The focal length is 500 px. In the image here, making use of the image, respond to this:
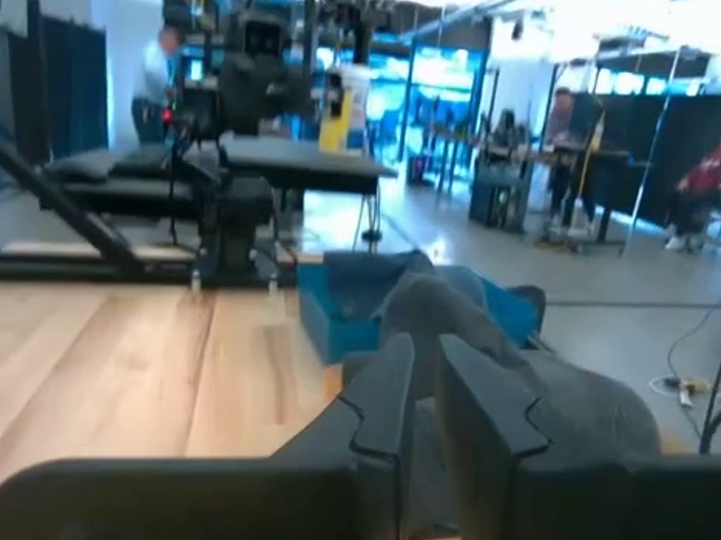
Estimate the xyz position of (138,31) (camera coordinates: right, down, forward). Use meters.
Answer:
(-1.799, -1.936, 4.095)

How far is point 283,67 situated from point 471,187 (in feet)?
15.179

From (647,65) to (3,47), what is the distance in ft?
16.492

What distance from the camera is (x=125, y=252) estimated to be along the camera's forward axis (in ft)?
2.374

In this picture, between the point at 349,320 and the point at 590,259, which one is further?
the point at 590,259

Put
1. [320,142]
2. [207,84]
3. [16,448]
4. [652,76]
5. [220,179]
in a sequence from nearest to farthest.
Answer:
[16,448]
[207,84]
[220,179]
[320,142]
[652,76]

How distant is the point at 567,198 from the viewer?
4618mm

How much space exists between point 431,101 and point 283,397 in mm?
4965

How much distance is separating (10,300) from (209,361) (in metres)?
0.289

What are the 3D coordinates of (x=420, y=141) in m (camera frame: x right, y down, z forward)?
(0.629, -1.337, 5.160)

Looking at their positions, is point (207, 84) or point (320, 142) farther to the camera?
point (320, 142)

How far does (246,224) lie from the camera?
734 mm

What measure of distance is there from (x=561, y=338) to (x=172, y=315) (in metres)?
2.609

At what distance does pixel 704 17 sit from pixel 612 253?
2.117 m

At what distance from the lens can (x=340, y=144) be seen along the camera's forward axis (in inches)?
47.79

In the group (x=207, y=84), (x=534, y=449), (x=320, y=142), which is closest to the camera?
(x=534, y=449)

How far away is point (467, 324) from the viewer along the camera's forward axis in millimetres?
346

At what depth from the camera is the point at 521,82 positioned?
4.735 meters

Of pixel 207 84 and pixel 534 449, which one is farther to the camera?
pixel 207 84

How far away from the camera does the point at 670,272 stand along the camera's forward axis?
14.333 ft

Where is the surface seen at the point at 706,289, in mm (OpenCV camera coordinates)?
(2889, 161, 4025)

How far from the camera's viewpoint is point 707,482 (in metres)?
0.034

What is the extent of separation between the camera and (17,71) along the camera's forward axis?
11.662 feet
